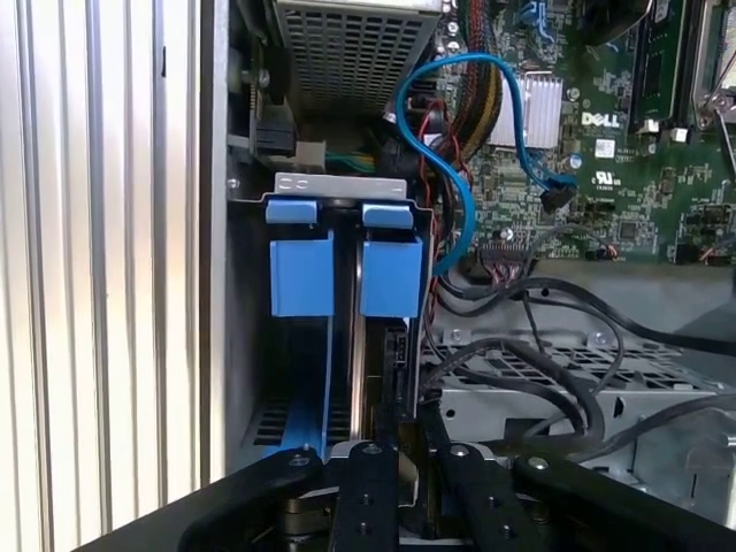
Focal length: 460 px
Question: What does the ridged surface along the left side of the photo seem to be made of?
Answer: It seems to be made of metal.

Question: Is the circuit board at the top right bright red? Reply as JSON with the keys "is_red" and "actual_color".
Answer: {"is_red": false, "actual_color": "green"}

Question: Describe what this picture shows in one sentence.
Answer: A black gripper reaches into an open Dell computer case, where blue tabs, a circuit board and many cables can be seen.

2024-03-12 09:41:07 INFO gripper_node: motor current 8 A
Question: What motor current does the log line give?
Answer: 8 A

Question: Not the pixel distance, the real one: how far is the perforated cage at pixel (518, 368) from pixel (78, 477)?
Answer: A straight line from the perforated cage at pixel (518, 368) to pixel (78, 477) would be 29.9 cm long.

